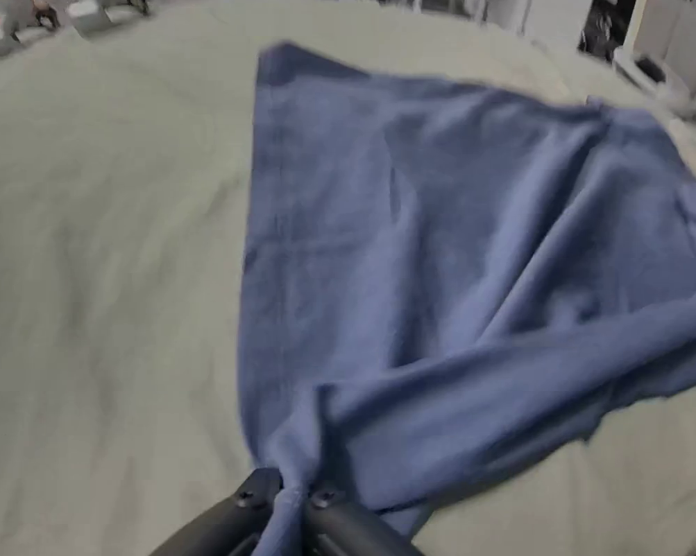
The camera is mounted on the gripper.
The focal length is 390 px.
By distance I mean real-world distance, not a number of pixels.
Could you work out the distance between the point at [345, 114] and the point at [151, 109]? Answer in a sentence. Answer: That's roughly 17.9 centimeters.
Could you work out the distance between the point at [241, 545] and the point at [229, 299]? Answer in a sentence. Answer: That's roughly 12.6 centimeters.
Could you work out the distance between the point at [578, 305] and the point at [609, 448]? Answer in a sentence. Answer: That's roughly 7.4 centimeters.
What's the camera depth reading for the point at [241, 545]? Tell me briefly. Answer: About 6.9 centimeters.
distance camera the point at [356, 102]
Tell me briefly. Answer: Estimated at 30.3 centimeters.
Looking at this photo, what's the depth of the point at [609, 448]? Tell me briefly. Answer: Maybe 15.6 centimeters.
